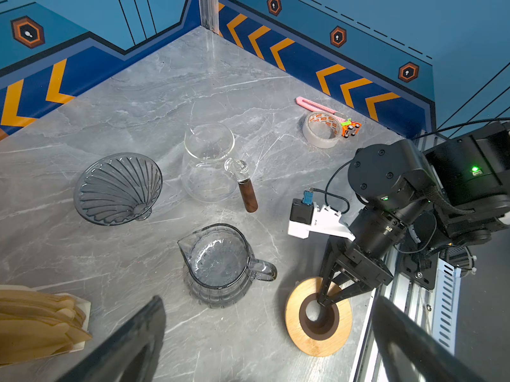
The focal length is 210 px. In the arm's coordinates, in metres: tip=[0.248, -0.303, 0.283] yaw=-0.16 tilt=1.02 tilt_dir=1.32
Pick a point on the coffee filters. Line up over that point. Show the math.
Coffee filters: at (20, 317)
Where the gripper would land: (239, 322)
Gap right in the image ≈ -0.240 m
Gap up in the image ≈ 0.003 m
Image right, in the arm's axes = (cos(yaw), sin(yaw)) = (cos(-0.16), sin(-0.16)) = (0.987, -0.159)
Image up, in the arm's axes = (-sin(yaw), cos(yaw)) = (0.159, 0.987)
Move = gap right * image right + gap up * image up = -0.240 * (0.987, -0.159) + 0.003 * (0.159, 0.987) = (-0.236, 0.041) m
Goal = tip + move = (0.248, -0.303) + (-0.236, 0.041) = (0.012, -0.262) m
Length of the move = sqrt((-0.236)^2 + 0.041^2) = 0.240 m
Lined up already (within 0.02 m)? 0.240 >= 0.02, so no
